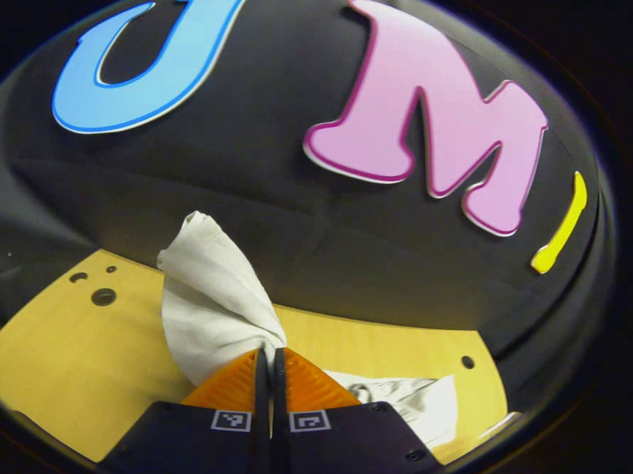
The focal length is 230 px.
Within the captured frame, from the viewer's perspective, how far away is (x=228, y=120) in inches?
7.19

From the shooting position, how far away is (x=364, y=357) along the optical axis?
1.161ft

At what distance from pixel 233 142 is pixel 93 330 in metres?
0.397

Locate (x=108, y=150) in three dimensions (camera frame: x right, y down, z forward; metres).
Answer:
(-0.250, -0.134, 0.176)

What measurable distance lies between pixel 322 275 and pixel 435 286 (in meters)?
0.195

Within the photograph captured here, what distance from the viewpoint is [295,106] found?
180 millimetres

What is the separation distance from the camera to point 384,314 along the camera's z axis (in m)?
0.401

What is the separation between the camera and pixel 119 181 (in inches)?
8.20

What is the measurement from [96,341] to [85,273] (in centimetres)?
20.5

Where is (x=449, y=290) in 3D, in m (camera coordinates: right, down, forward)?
(0.239, 0.098, 0.342)

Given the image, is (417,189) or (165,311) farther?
(417,189)

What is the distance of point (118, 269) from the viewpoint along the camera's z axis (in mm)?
347

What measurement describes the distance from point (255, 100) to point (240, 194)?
0.385 ft

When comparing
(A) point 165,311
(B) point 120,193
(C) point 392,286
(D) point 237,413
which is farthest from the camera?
(C) point 392,286

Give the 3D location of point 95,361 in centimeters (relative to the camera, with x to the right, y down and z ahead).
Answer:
(-31.5, 20.9, 16.3)

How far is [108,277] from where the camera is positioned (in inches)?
12.46

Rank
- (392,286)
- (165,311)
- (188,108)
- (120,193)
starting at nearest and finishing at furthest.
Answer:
(165,311), (188,108), (120,193), (392,286)

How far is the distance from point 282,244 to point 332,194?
9.8 centimetres

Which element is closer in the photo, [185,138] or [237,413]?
[237,413]

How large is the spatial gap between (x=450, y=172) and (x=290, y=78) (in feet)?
0.640

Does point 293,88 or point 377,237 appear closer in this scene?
point 293,88

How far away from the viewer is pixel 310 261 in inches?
11.99

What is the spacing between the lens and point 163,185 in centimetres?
22.1
